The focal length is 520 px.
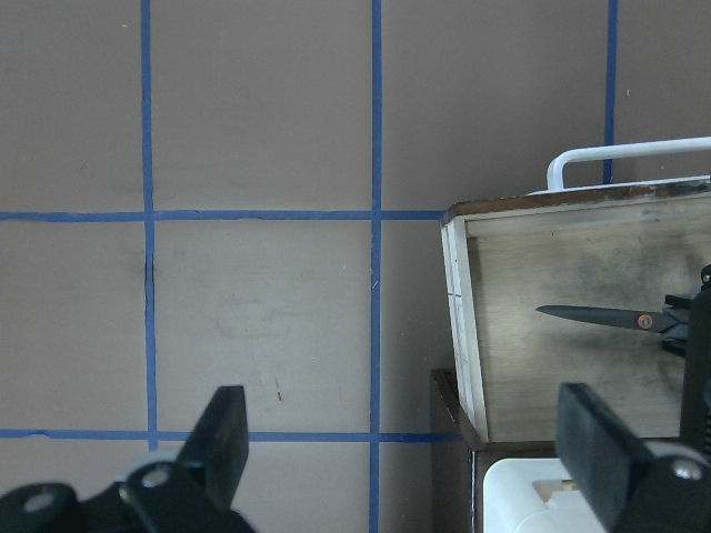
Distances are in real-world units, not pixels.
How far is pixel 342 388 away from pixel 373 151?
0.251 metres

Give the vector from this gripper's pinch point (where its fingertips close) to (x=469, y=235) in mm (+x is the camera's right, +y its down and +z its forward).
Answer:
(73, -62, 258)

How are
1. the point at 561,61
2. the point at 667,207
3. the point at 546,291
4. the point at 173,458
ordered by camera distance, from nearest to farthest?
the point at 173,458, the point at 667,207, the point at 546,291, the point at 561,61

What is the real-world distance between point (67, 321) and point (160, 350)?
0.104 meters

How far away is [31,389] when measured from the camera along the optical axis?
554 mm

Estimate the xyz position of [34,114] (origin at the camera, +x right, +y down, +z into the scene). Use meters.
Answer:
(-0.344, -0.157, 0.540)

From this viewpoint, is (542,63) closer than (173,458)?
No

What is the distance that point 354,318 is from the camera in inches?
21.53

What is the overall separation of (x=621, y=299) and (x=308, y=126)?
0.338 metres

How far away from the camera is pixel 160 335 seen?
1.805 ft

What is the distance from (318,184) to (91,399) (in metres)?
0.333

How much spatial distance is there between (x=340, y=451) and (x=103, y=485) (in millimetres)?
259

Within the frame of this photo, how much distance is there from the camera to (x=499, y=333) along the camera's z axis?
16.58 inches

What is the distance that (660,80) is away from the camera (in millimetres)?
532

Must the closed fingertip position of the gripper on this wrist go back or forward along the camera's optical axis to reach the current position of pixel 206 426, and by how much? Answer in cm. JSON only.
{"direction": "back", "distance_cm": 4.0}

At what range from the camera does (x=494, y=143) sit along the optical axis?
0.537 metres

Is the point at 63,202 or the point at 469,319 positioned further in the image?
the point at 63,202

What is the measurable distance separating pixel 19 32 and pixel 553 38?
0.552 m

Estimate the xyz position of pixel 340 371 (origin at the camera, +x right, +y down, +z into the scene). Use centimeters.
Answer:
(-2.5, 11.3, 55.0)

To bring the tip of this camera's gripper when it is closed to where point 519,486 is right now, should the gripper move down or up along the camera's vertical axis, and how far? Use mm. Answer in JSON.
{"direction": "down", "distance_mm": 91}

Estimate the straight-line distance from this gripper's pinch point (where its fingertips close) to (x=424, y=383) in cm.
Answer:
40.3

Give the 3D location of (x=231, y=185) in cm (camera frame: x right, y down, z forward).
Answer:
(-13.8, -8.2, 54.2)

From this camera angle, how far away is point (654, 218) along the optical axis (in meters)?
0.425

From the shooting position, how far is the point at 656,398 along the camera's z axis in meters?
0.417

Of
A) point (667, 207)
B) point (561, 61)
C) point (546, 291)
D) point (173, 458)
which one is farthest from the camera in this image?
point (561, 61)

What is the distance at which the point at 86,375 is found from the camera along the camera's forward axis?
0.553 m

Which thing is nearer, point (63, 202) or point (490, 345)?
point (490, 345)
